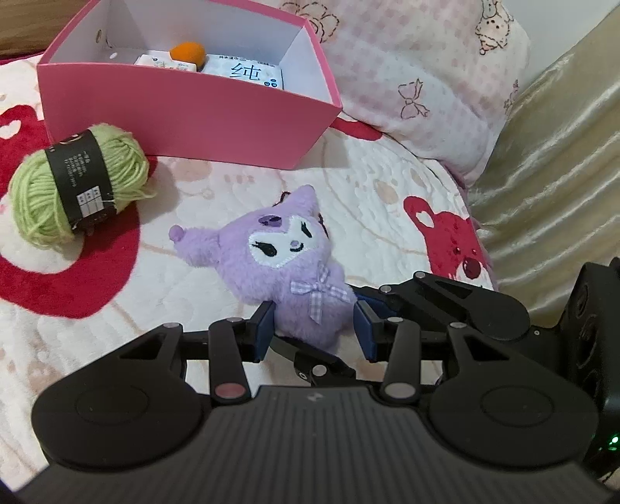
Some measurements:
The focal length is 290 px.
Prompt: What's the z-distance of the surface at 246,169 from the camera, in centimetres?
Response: About 30.7 cm.

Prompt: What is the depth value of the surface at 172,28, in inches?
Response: It's roughly 11.1 in from the lens.

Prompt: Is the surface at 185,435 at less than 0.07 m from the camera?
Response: Yes

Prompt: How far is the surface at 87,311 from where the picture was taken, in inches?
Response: Around 6.6 in.

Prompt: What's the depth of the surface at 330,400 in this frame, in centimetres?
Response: 5.7 cm.

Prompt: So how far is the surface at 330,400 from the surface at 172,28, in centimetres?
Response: Looks like 44.2 cm.

